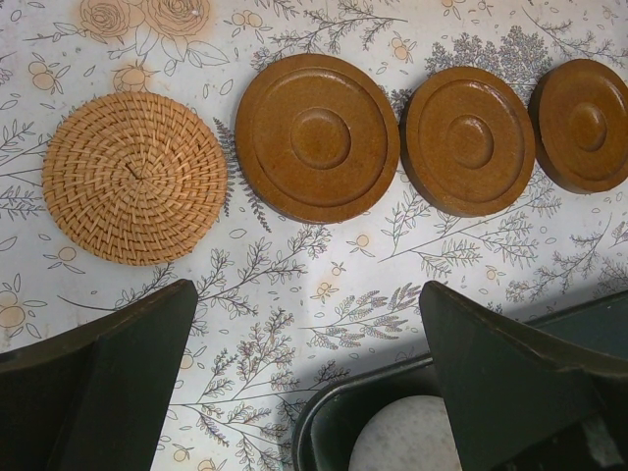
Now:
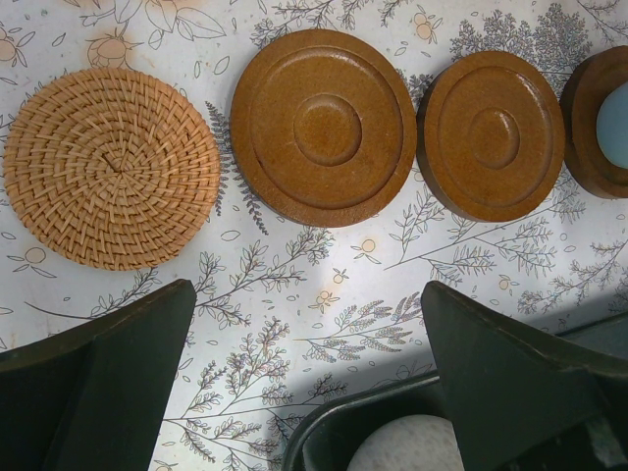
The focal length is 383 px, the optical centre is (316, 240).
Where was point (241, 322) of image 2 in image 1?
[250, 312]
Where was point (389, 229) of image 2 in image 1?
[380, 225]
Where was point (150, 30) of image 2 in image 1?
[165, 61]
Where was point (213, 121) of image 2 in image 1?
[220, 134]
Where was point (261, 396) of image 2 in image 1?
[270, 382]
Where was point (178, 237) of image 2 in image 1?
[191, 235]
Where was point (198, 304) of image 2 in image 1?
[210, 296]
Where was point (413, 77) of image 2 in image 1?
[394, 91]
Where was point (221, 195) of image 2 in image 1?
[228, 198]
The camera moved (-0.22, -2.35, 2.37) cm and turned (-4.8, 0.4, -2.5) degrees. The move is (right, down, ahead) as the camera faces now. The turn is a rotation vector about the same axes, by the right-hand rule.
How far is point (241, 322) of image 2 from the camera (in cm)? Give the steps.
Match in image 1: (250, 312)
Lens distortion: small
Without the rotation = (250, 312) rotated by (4.8, -0.4, 2.5) degrees = (246, 276)
Disparity in y = 276 - 322 = -46 px
Pixels from centre = 276 - 240 = 36 px
Depth = (focal length * move down - pixels from centre * move ahead) / disparity = (383 * (-2.35) - 36 * 2.37) / (-46) = (-900.05 - 85.32) / (-46) = -985.37 / (-46) = 21.4 cm
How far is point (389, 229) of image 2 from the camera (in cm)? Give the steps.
Match in image 1: (380, 225)
Lens distortion: small
Without the rotation = (380, 225) rotated by (4.8, -0.4, 2.5) degrees = (379, 196)
Disparity in y = 196 - 229 = -33 px
Pixels from centre = 196 - 240 = -44 px
Depth = (focal length * move down - pixels from centre * move ahead) / disparity = (383 * (-2.35) - (-44) * 2.37) / (-33) = (-900.05 - (-104.28)) / (-33) = -795.77 / (-33) = 24.1 cm
